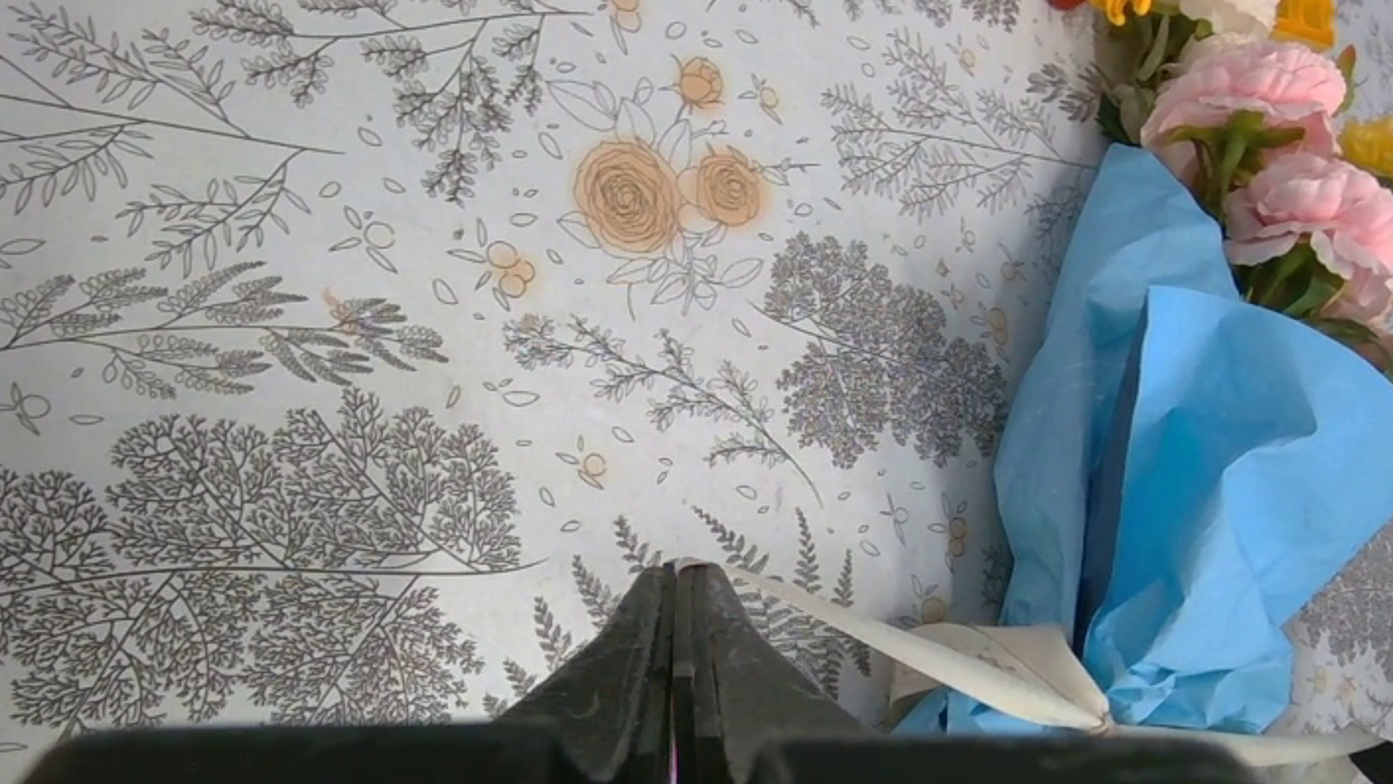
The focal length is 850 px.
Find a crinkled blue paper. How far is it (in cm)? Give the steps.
Pixel: (1214, 455)
Endpoints: (1029, 372), (1341, 568)
Apparent size = √((1341 − 1029)² + (568 − 372)²) = 368 px
True size ≈ 13.5 cm
Distance from the camera = focal length × true size ÷ apparent size = 850 × 13.5 ÷ 368 = 31.2 cm
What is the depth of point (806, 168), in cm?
32.7
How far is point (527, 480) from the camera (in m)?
0.26
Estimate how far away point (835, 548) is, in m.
0.32
